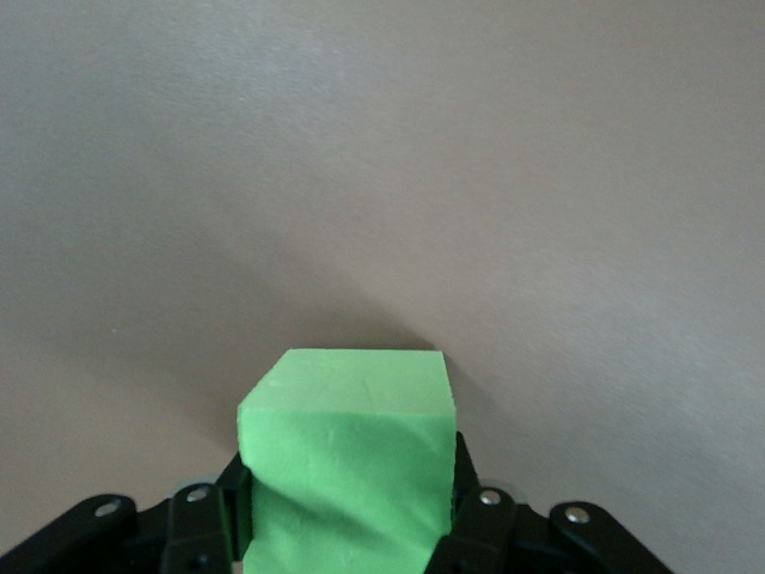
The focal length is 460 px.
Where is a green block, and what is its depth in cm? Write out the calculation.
Pixel: (347, 431)
Edges: (244, 461), (453, 461)
Span in the image = 453 - 244 = 209 px
Actual span ~ 5.6 cm
Distance = focal length * actual span / span in the image = 460 * 5.6 / 209 = 12.3 cm
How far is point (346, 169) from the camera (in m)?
0.17
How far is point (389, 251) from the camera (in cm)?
17.5
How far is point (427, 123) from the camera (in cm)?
16.7
